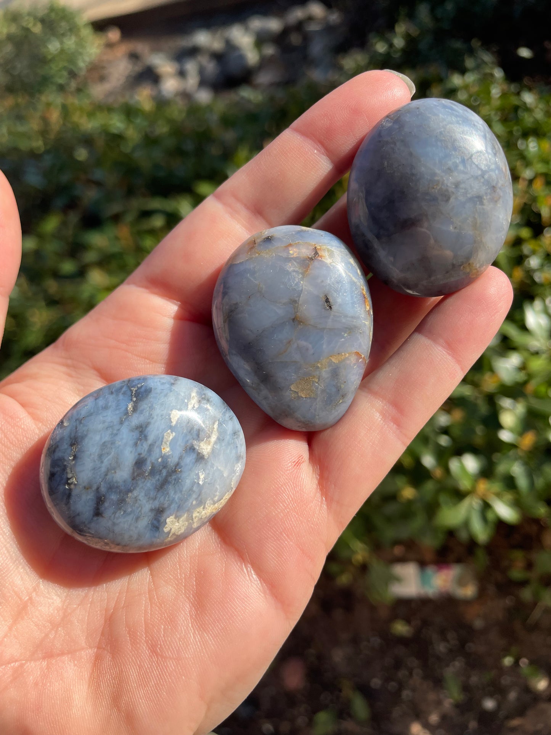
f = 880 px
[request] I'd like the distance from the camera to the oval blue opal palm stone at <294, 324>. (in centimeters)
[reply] Roughly 22.1 centimeters.
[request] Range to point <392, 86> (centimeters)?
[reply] That's 25.3 centimeters.
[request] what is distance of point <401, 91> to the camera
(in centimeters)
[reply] The camera is 25.4 centimeters from point <401, 91>.
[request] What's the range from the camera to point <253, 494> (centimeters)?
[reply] Depth: 22.2 centimeters.
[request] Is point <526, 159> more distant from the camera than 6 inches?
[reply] yes
